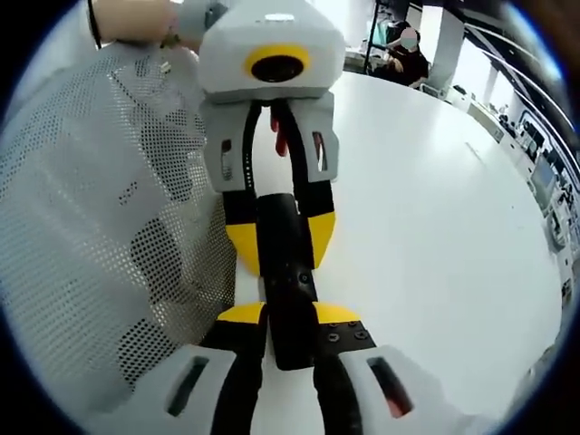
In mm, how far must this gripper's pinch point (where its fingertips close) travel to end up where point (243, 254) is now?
53

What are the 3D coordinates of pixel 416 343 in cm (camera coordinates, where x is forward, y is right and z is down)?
(11.3, 11.3, 11.1)

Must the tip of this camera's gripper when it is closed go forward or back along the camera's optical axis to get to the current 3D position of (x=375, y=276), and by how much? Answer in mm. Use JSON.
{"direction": "forward", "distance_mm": 24}

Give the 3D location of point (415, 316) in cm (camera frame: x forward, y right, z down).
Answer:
(12.7, 11.5, 9.0)

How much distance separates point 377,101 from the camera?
0.393 metres

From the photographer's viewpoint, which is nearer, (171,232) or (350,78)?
(171,232)

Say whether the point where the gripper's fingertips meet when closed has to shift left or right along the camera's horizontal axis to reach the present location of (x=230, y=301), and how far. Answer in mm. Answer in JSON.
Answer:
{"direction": "left", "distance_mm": 58}

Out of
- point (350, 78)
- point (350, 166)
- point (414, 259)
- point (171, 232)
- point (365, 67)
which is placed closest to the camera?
point (171, 232)

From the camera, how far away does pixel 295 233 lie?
5.83 inches

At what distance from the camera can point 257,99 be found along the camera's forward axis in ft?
0.309

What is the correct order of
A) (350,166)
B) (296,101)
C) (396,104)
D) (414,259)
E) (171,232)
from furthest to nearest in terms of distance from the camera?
(396,104) → (350,166) → (414,259) → (171,232) → (296,101)

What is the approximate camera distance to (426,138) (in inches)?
12.03

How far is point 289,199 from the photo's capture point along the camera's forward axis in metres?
0.161

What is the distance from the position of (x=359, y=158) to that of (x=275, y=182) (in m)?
0.125

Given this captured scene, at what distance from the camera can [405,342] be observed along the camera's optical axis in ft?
0.378

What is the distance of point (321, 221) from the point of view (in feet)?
0.438

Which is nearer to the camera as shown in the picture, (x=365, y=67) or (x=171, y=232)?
(x=171, y=232)

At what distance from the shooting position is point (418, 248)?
16.6 centimetres

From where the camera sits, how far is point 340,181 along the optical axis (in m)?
0.216

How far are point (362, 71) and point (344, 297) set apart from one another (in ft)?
8.230

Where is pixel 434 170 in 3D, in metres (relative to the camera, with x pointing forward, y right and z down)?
(0.242, 0.242, -0.078)

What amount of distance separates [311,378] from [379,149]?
303 millimetres

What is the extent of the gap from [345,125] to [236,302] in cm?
31.2

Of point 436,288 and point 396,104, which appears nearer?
point 436,288

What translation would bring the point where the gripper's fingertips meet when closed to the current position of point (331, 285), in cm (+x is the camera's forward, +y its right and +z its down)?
(2.1, 2.4, 0.1)

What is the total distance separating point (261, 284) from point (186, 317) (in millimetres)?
71

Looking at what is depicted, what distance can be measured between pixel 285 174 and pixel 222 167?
119 mm
